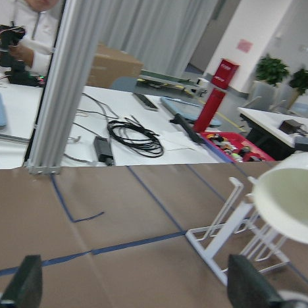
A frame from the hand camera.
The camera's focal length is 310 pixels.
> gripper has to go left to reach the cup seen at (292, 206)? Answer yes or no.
No
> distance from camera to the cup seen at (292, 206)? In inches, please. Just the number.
14.9
